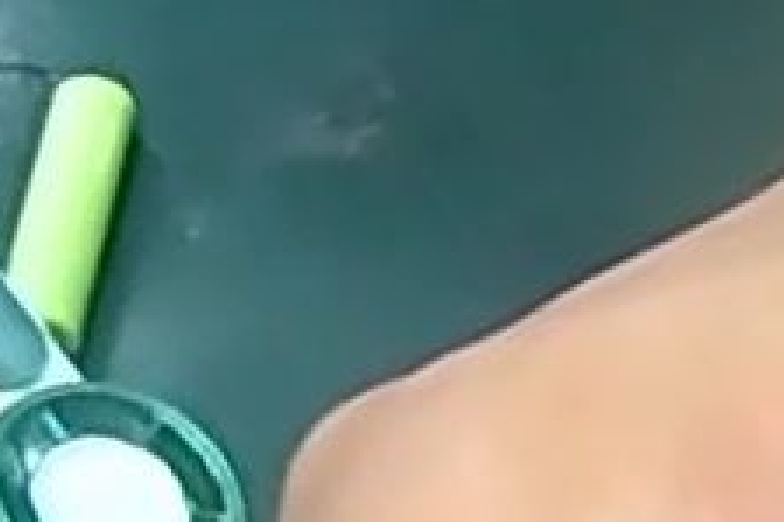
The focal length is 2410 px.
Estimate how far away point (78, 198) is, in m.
0.385
